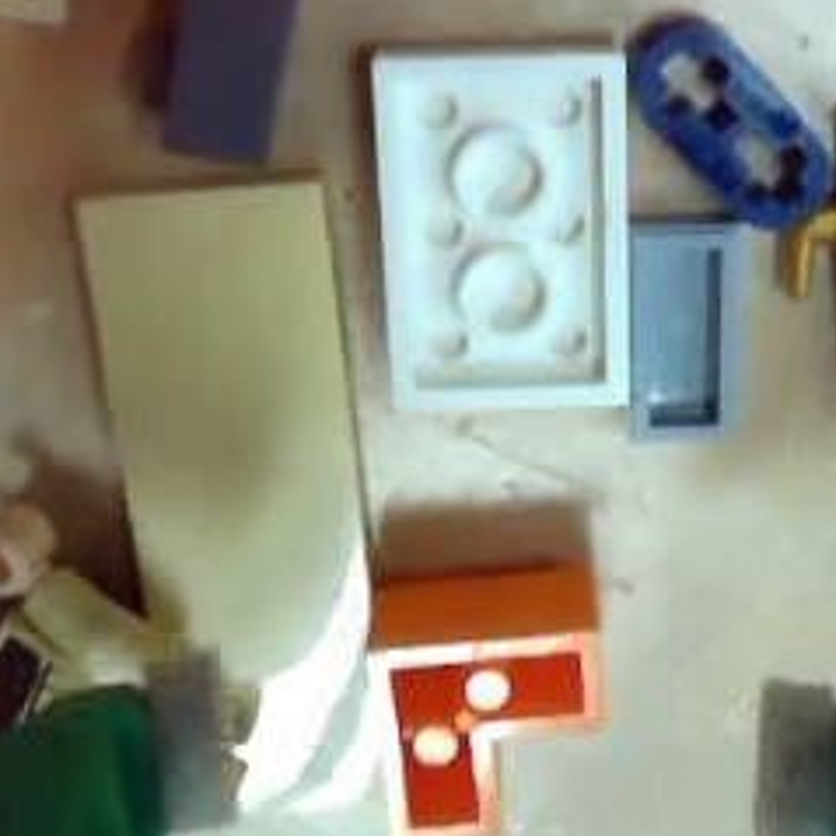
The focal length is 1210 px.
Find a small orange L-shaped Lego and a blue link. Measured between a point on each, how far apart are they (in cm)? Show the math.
Small orange L-shaped Lego: at (473, 687), depth ≈ 16.5 cm
Blue link: at (736, 124), depth ≈ 15.2 cm
Offset in the image plane ≈ 8.1 cm
Depth offset = 16.5 - 15.2 = 1.3 cm
Distance = √(offset in the image plane² + depth offset²) = √(8.1² + 1.3²) = 8.2 cm
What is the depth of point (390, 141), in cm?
14.4
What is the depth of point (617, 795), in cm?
18.3
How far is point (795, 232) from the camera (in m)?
0.16
